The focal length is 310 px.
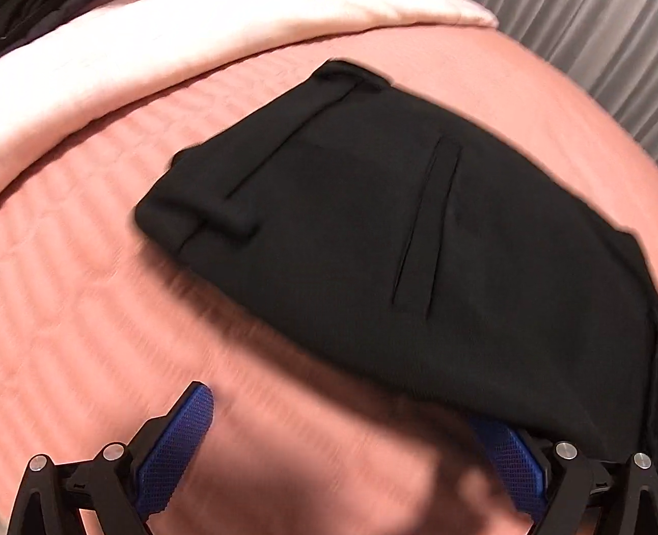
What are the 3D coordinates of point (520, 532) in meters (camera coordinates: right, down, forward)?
(0.094, 0.126, 0.091)

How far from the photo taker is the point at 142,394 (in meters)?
0.102

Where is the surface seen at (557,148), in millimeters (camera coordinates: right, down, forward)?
(270, -152, 288)

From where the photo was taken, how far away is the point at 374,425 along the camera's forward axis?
0.113 meters

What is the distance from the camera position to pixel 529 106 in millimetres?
341

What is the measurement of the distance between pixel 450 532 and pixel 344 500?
0.052 metres

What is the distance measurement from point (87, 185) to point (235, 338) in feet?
0.452

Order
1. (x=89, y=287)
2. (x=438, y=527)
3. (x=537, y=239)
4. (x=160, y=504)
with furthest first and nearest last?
(x=537, y=239) > (x=89, y=287) > (x=438, y=527) > (x=160, y=504)

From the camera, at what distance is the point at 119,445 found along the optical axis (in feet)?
0.207

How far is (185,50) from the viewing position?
0.188 metres

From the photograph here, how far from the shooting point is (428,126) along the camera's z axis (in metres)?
0.193

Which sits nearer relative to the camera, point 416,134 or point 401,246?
point 401,246

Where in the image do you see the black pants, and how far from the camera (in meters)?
(440, 259), 0.135 meters

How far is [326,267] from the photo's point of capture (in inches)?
5.03

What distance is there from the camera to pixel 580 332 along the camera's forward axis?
0.416 feet

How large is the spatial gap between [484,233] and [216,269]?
5.18 inches

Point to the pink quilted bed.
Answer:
(58, 285)

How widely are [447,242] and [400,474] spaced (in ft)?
0.345

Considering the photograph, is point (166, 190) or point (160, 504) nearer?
point (160, 504)
